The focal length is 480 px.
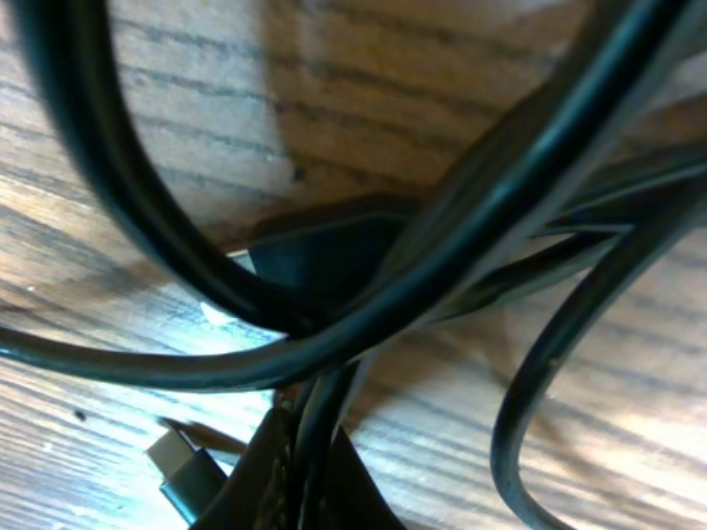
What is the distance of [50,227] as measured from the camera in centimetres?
7.7

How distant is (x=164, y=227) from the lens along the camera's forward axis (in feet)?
0.235

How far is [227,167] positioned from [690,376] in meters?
0.085

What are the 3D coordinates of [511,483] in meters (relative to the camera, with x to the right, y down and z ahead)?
(0.031, 0.043, 0.096)

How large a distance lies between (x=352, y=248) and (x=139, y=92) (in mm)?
39

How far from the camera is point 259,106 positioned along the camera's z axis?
0.067 meters

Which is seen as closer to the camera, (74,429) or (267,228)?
(267,228)

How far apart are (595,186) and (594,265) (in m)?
0.014

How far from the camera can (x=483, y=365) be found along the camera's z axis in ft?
0.285

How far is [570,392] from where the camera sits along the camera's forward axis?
8.9 cm

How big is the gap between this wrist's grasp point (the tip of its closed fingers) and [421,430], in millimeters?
23

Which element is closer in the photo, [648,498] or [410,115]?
[410,115]

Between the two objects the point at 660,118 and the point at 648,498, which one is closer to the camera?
the point at 660,118

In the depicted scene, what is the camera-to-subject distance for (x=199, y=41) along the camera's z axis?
0.063 meters

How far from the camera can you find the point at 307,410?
8.3cm

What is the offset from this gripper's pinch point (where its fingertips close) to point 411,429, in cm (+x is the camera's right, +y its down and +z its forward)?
(2.1, -0.2, 0.0)

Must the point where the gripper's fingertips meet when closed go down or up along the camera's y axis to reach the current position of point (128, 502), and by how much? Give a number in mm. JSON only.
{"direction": "down", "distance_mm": 24}

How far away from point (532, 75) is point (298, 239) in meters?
0.039

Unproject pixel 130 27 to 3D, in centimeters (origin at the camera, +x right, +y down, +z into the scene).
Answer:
(-3.0, -3.2, 6.2)

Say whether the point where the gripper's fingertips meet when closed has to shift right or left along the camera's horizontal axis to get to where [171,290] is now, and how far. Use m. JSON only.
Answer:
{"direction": "left", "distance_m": 0.022}

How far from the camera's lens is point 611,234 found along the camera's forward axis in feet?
0.237

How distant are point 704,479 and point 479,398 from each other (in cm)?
4.8

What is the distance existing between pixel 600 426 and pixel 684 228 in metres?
0.042

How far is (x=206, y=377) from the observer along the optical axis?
0.276 ft

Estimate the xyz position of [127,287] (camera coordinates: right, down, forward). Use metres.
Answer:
(-0.040, 0.004, 0.082)
